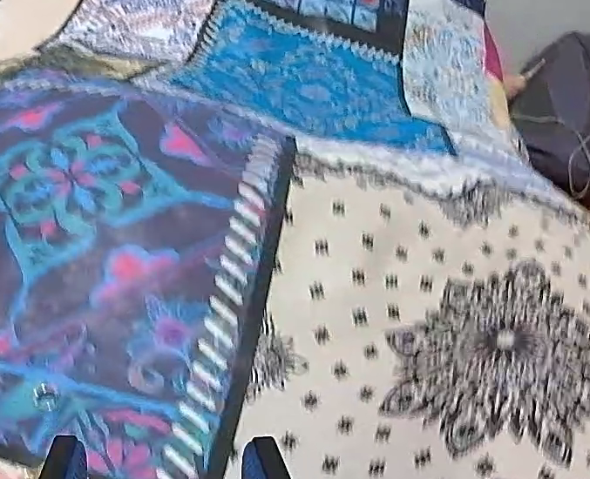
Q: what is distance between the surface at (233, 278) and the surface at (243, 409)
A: 2.4 inches
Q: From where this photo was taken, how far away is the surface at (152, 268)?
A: 9.3 inches
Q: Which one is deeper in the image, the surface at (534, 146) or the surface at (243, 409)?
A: the surface at (534, 146)
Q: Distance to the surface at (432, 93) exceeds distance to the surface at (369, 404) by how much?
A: 15.8 inches
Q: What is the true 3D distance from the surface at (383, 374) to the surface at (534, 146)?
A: 48.3 inches
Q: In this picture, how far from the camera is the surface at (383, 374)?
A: 8.5 inches
